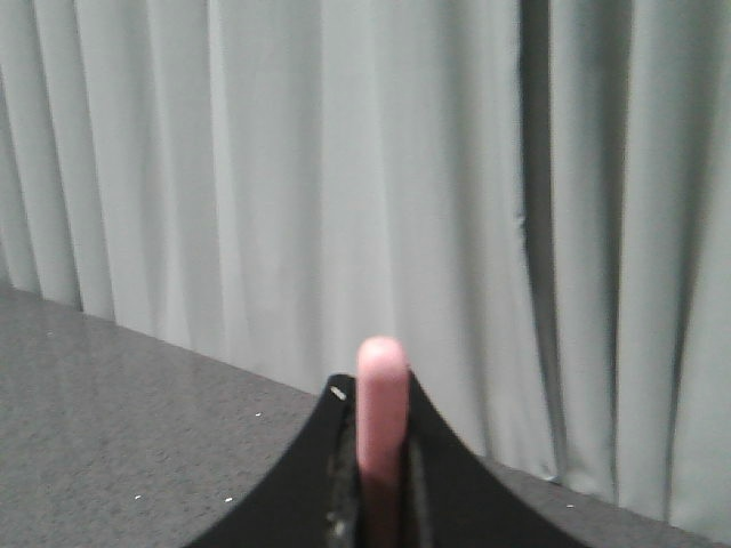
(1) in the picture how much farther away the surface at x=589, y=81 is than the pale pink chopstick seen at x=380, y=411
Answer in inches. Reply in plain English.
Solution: The surface at x=589, y=81 is farther by 17.2 in.
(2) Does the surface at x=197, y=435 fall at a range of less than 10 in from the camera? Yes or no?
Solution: no
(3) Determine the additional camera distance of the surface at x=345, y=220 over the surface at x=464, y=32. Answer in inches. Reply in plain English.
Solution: That's about 5.8 in.
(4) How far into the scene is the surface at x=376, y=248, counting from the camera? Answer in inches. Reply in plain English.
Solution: It's roughly 27.9 in from the lens.
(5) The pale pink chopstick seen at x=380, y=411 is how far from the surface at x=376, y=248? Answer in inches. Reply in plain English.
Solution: My estimate is 24.6 in.
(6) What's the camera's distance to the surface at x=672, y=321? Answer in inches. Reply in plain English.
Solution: Roughly 21.6 in from the viewpoint.
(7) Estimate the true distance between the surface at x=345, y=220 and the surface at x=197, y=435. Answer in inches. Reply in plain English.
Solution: approx 13.4 in
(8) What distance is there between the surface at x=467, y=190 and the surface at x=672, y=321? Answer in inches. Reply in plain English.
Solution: Around 9.4 in, point to point.
